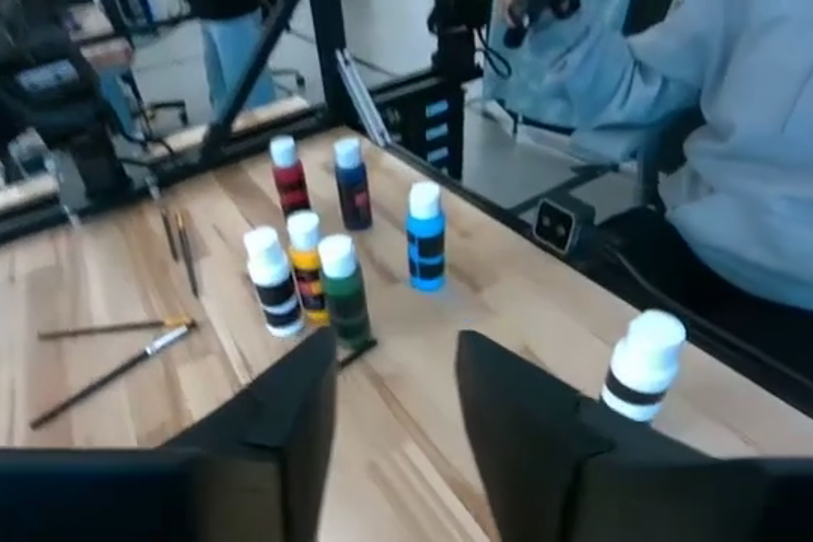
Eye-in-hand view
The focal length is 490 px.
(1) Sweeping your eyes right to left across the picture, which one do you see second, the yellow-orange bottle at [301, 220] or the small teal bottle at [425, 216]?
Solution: the yellow-orange bottle
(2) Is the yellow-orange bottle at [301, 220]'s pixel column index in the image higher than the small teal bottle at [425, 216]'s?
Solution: no
